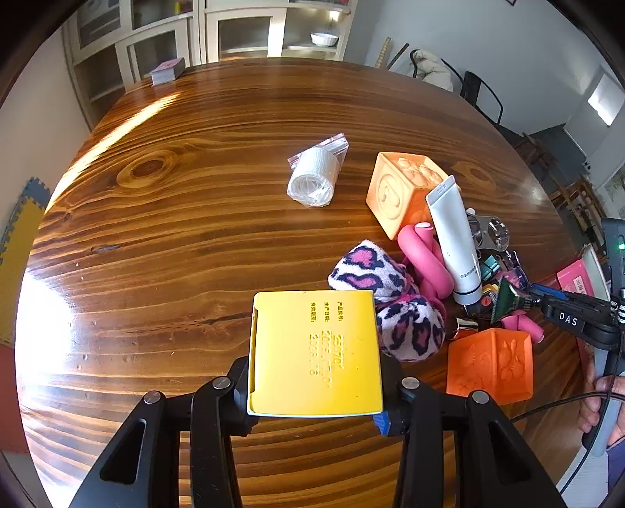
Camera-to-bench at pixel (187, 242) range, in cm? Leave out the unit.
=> 17.0
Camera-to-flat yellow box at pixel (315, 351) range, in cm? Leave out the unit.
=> 7.5
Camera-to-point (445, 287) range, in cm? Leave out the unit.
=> 15.4
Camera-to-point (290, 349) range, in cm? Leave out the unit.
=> 7.6
